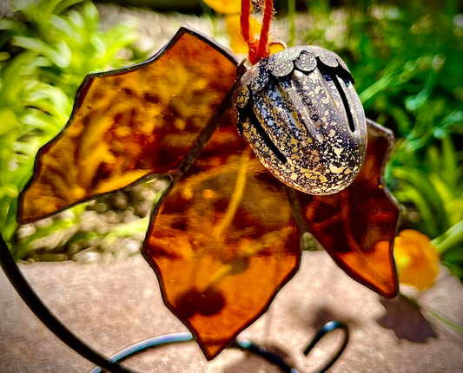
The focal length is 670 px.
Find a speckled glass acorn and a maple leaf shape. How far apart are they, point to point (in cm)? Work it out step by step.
Speckled glass acorn: at (303, 119), depth: about 17.0 cm
Maple leaf shape: at (208, 189), depth: about 19.7 cm
Difference in the image plane: about 3.1 cm
Depth difference = 19.7 - 17.0 = 2.7 cm
Total distance = sqrt(difference in the image plane^2 + depth difference^2) = sqrt(3.1^2 + 2.7^2) = 4.1 cm
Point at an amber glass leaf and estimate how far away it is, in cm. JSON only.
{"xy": [223, 242], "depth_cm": 20.1}
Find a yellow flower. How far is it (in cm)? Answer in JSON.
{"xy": [415, 259], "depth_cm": 33.2}
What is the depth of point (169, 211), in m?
0.197
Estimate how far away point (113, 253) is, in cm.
37.3
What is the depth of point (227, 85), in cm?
18.6
